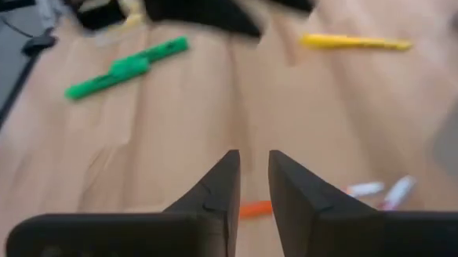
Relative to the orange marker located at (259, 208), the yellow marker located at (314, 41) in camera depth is farther.
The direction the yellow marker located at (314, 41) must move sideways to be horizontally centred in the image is left.
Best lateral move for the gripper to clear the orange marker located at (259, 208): left.
